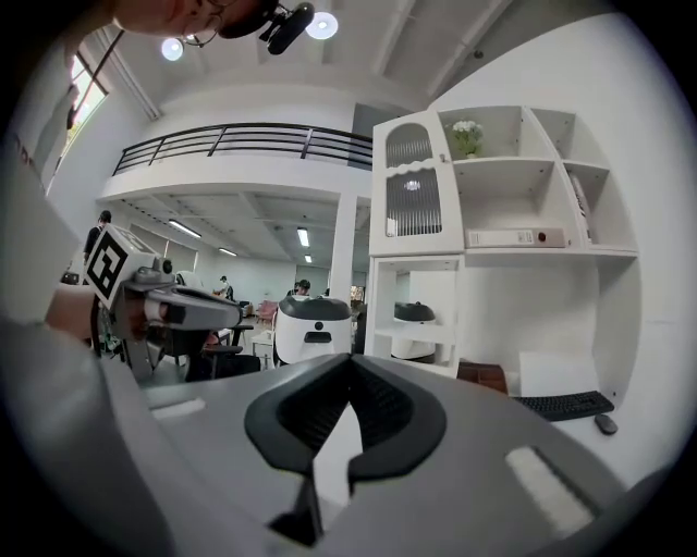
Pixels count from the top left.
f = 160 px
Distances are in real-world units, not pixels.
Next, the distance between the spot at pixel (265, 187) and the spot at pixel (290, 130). 1.14 metres
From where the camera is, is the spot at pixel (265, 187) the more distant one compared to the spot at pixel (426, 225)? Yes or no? yes
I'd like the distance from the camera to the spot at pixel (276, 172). 1.60 metres
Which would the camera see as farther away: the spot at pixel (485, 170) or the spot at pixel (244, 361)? the spot at pixel (244, 361)
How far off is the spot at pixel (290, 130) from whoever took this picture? 1.85 metres
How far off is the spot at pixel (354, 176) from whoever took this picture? 1.78 metres
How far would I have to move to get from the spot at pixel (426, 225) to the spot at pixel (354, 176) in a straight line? 1.73 metres
